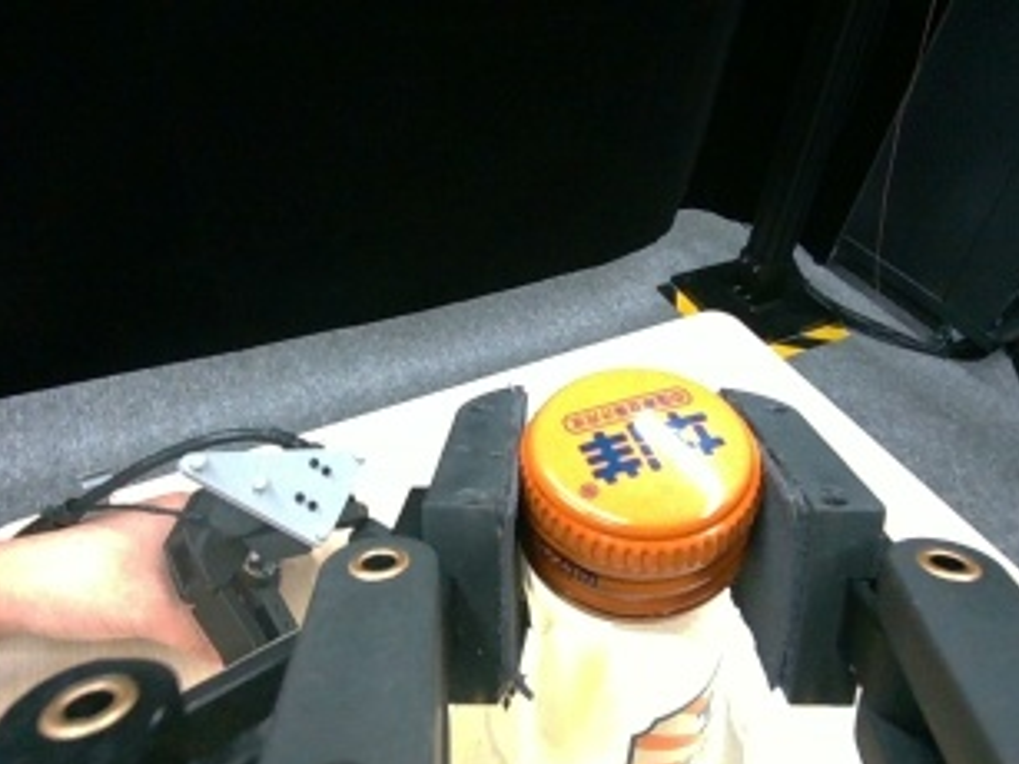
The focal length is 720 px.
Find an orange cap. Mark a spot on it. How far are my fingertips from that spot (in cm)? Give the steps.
Where the fingertips would meet: at (616, 440), depth ≈ 11.2 cm
Orange cap: at (642, 456), depth ≈ 8.4 cm
Forward = object depth − fingertip depth = 8.4 − 11.2 = -2.8 cm
Right of the fingertips ≈ 0.1 cm
Down from the fingertips ≈ 0.0 cm
Straight-line distance = √(forward² + right² + down²) = √((-2.8)² + 0.1² + 0.0²) = 2.8 cm
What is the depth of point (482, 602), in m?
0.077
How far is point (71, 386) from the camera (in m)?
1.337
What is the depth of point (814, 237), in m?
1.848
